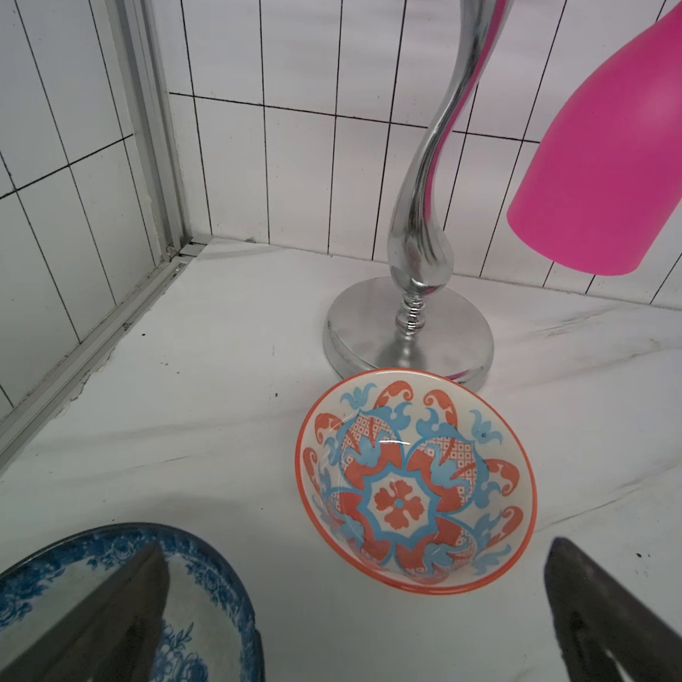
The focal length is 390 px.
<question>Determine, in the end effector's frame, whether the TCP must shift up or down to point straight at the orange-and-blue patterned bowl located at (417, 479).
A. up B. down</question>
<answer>B.</answer>
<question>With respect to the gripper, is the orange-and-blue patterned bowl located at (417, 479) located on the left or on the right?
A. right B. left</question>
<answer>A.</answer>
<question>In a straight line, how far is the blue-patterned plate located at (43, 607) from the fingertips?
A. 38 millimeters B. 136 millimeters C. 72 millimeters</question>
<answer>B.</answer>
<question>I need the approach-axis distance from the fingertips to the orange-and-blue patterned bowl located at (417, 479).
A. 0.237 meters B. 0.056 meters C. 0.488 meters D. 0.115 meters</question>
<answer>D.</answer>
